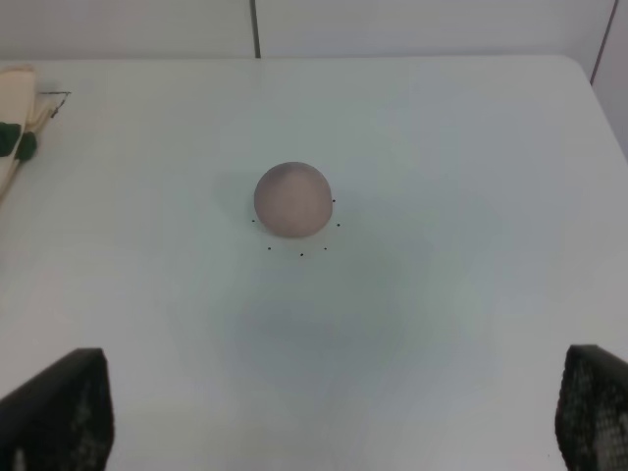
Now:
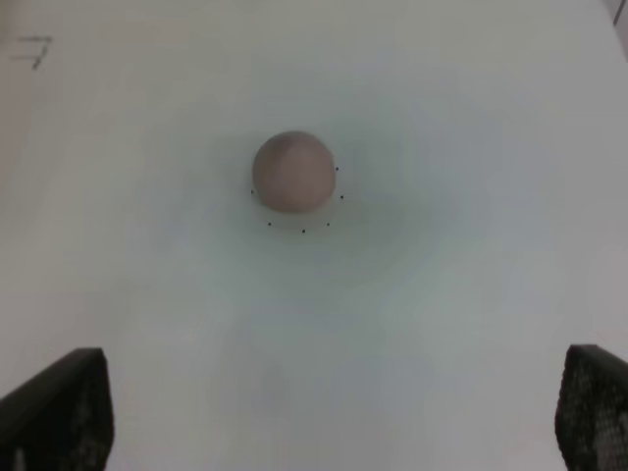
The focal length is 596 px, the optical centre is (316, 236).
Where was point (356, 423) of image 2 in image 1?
[355, 428]
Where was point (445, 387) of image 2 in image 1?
[443, 394]
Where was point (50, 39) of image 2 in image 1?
[69, 93]
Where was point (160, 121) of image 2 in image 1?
[167, 160]
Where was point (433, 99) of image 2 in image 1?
[423, 141]
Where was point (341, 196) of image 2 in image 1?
[338, 224]
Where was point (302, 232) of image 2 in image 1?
[301, 255]
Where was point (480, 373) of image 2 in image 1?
[477, 381]
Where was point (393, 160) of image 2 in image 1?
[388, 192]
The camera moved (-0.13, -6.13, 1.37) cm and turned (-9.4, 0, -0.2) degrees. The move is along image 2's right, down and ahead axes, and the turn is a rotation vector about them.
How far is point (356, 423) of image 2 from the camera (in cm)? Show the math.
In image 1: (355, 428)
Lens distortion: small
With the camera's turn undone = (355, 428) rotated by (9.4, 0, 0.2) degrees = (353, 325)
Disparity in y = 325 − 423 = -98 px
Pixels from centre = 325 − 236 = 89 px
Depth = (focal length × move down − pixels from centre × move ahead) / disparity = (596 × (-6.13) − 89 × 1.37) / (-98) = (-3653.48 − 121.93) / (-98) = -3775.41 / (-98) = 38.5 cm
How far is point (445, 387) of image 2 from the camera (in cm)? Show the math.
In image 1: (443, 394)
Lens distortion: small
With the camera's turn undone = (443, 394) rotated by (9.4, 0, 0.2) degrees = (439, 293)
Disparity in y = 293 − 387 = -94 px
Pixels from centre = 293 − 236 = 57 px
Depth = (focal length × move down − pixels from centre × move ahead) / disparity = (596 × (-6.13) − 57 × 1.37) / (-94) = (-3653.48 − 78.09) / (-94) = -3731.57 / (-94) = 39.7 cm
